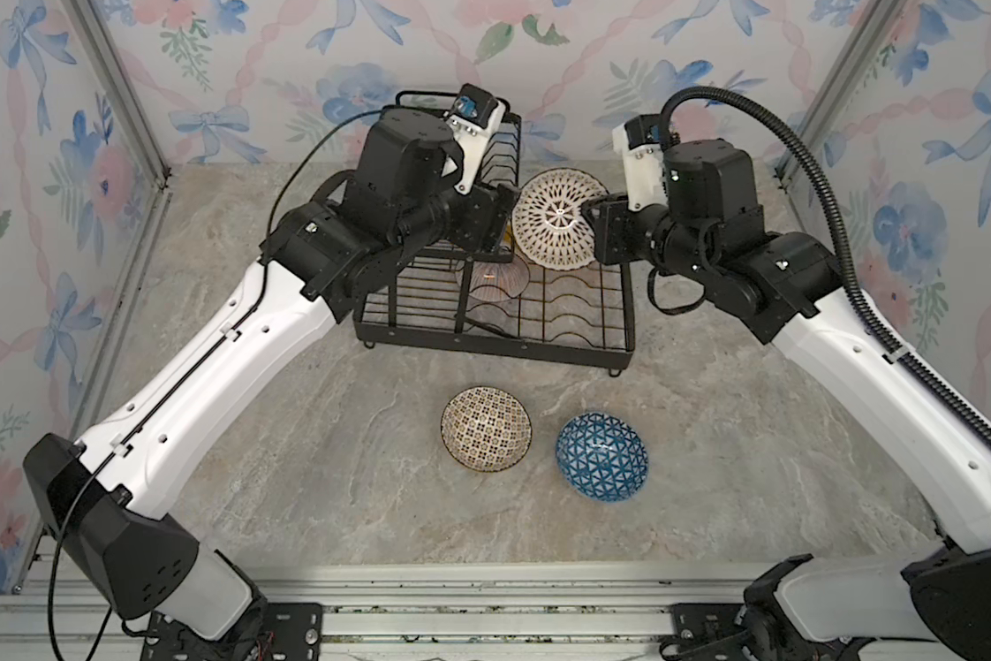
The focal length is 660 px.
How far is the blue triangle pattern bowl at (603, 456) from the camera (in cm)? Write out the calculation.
True size ~ 11.0 cm
Opposite edges: (573, 486), (633, 427)
Size in the image = sqrt((633 - 573)**2 + (486 - 427)**2) = 84 px
Distance from the camera = focal length * true size / size in the image = 660 * 11.0 / 84 = 86.4 cm
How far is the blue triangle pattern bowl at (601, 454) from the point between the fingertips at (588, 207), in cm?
35.2
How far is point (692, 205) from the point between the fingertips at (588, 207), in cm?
20.3
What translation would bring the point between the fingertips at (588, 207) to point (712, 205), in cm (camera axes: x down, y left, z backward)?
0.9, -5.2, 21.4
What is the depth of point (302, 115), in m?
1.172
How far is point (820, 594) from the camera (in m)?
0.598
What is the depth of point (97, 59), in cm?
103.4
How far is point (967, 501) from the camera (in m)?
0.420
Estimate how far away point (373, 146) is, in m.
0.498
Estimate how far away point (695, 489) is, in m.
0.870
